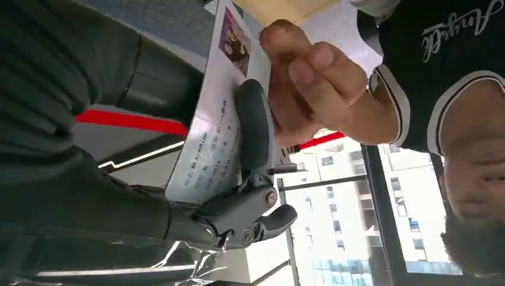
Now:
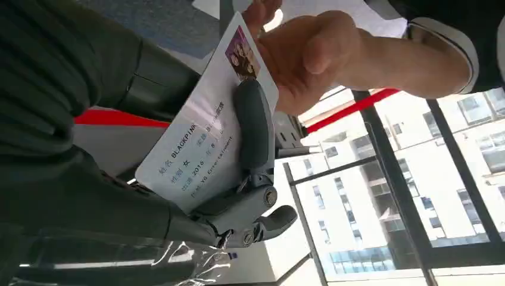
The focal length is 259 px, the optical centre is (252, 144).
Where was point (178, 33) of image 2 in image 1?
[187, 31]
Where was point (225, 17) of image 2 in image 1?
hidden
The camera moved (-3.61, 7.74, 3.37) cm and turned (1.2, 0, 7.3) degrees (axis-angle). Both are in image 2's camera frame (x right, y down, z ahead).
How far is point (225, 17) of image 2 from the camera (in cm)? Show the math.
Same point in image 1: hidden, so can't triangulate
Estimated depth ~ 138.2 cm
